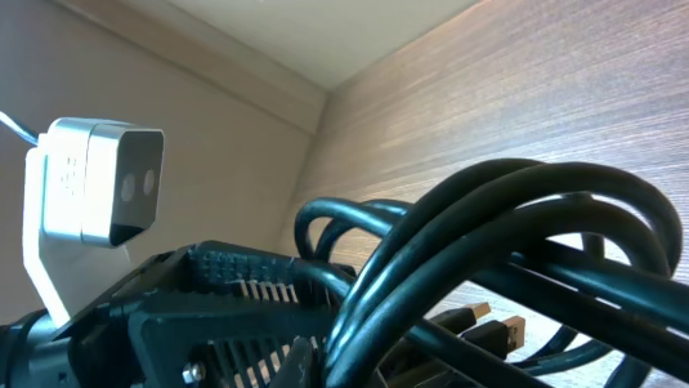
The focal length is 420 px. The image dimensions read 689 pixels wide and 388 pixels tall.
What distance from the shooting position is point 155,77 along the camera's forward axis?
812 millimetres

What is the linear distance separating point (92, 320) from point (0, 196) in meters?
0.76

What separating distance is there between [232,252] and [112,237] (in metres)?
0.06

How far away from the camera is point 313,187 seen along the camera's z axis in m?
0.84

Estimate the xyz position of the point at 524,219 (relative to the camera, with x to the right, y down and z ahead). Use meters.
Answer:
(0.031, 0.005, 0.073)

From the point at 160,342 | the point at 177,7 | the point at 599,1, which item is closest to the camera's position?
the point at 160,342

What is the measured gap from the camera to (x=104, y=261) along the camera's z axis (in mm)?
164

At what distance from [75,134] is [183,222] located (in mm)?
736

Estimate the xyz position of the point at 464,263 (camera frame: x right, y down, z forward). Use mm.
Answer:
(20, 12, 71)

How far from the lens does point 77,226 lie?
13.3cm

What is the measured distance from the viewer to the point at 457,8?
61.1 centimetres

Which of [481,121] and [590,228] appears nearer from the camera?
[590,228]

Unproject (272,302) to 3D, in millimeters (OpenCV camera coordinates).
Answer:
(-26, 38, 146)

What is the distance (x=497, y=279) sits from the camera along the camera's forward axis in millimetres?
76

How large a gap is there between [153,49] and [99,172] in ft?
2.60

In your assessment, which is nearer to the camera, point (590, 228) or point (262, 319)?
point (590, 228)

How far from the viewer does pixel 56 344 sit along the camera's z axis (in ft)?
0.40

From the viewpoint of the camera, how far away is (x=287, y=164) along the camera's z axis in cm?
92.7

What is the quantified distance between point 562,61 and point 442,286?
420 mm

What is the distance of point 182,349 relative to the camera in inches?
5.18

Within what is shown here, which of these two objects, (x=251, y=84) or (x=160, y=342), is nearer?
(x=160, y=342)

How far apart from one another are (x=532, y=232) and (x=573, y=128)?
35.0 cm

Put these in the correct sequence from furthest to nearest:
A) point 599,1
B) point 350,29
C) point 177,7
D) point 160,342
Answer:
point 177,7 → point 350,29 → point 599,1 → point 160,342
